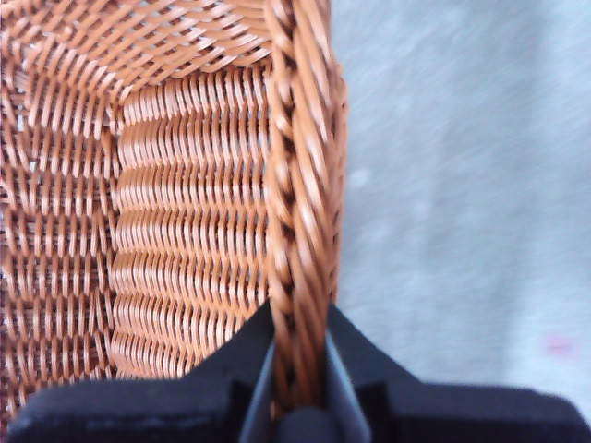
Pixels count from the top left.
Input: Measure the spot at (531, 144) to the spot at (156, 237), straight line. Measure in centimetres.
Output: 19.1
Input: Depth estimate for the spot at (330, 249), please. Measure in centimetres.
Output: 10.1
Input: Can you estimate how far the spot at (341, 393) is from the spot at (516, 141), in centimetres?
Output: 17.5
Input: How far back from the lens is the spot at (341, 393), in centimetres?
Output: 8.7
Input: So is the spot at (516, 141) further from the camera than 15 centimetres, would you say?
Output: Yes
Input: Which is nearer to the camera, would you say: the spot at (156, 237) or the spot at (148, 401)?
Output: spot at (148, 401)
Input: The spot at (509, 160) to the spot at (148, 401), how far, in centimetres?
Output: 20.6
